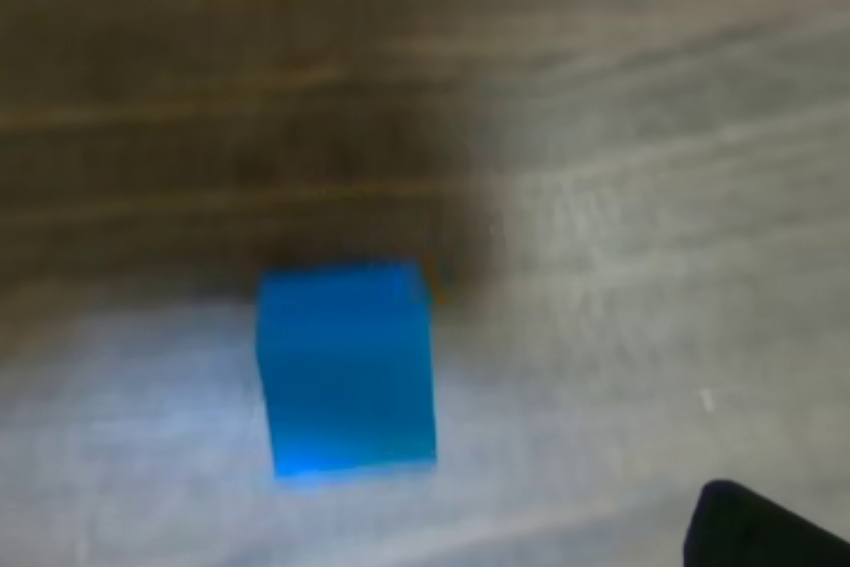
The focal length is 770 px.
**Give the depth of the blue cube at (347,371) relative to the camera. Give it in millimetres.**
114 millimetres

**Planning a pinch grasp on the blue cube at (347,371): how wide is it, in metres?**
0.025 metres

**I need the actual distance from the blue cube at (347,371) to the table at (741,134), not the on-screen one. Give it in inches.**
3.1 inches

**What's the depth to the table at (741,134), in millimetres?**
129 millimetres

